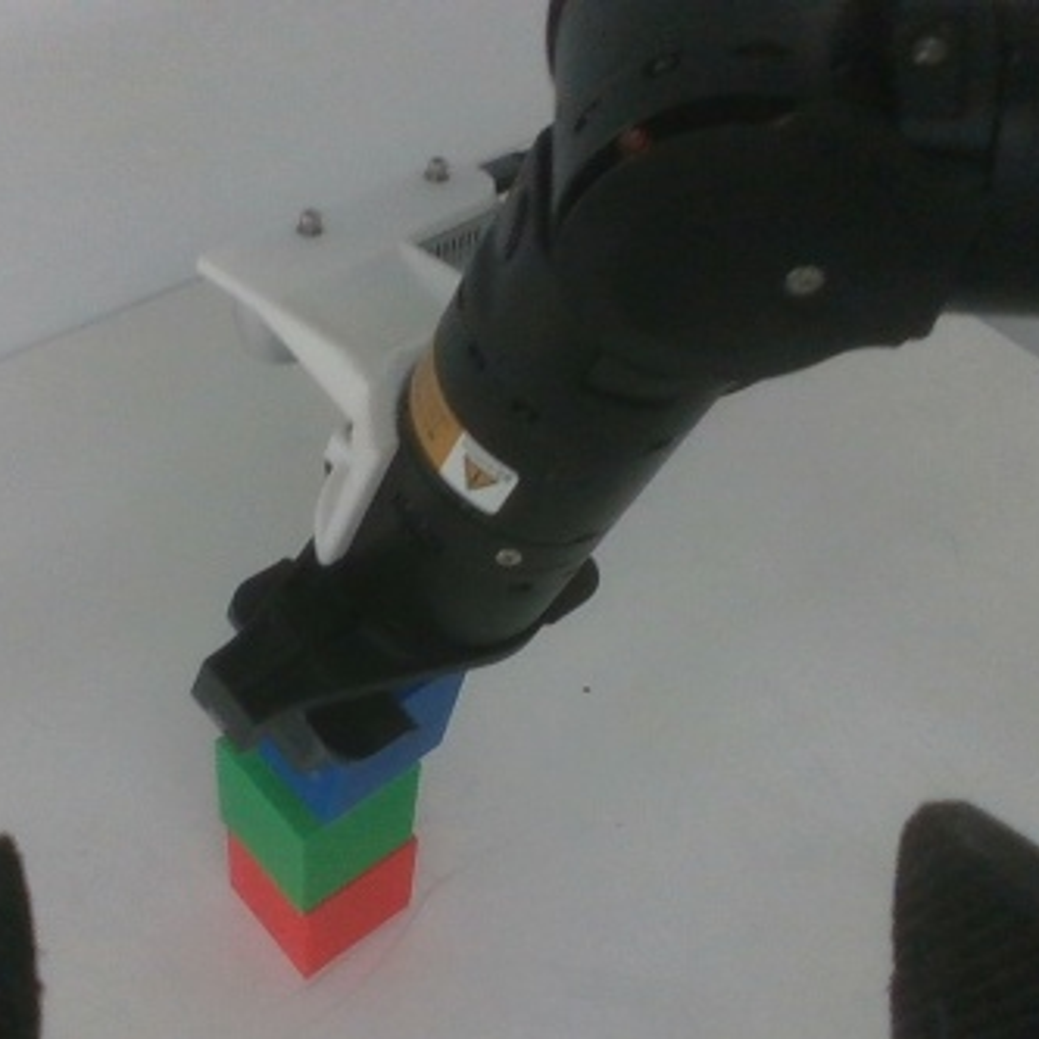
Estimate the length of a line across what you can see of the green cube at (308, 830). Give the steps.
Actual size ~ 6.3 cm
Endpoints: (223, 820), (399, 842)
Size in the image = sqrt((399 - 223)**2 + (842 - 820)**2) = 177 px
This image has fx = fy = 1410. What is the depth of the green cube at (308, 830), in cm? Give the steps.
Depth = focal length * actual size / size in the image = 1410 * 6.3 / 177 = 50.2 cm
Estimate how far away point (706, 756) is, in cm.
62.3
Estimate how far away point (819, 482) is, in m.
0.743
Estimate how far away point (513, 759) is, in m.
0.618
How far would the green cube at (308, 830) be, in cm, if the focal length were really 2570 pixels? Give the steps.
Depth = focal length * actual size / size in the image = 2570 * 6.3 / 177 = 91.5 cm
